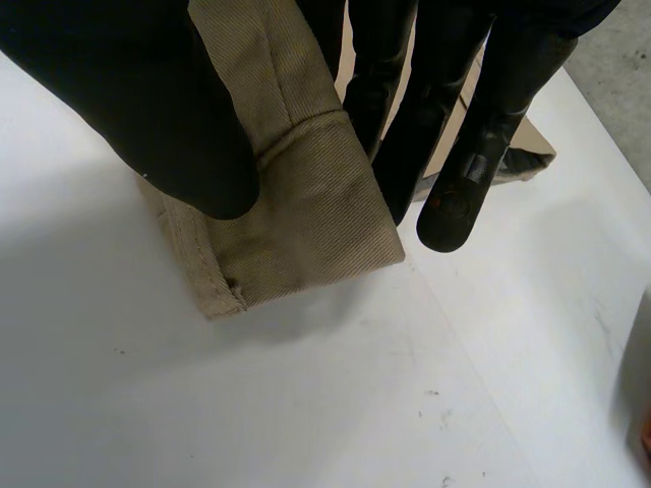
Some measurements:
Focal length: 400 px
The surface at (516, 106) and the surface at (184, 272): which one is nearer to the camera?
the surface at (516, 106)

The surface at (608, 76) and the surface at (595, 453): which one is nearer to the camera?
the surface at (595, 453)

The surface at (492, 109) and the surface at (361, 405): which one is nearer to the camera?
the surface at (492, 109)

How far apart are the surface at (184, 272) and the surface at (595, 453) in real space, point to point?
around 245 mm

What's the camera depth reading for the surface at (106, 196)?
around 135 mm

Could you work out the distance between the surface at (492, 109) and the surface at (106, 196)?
around 125 mm

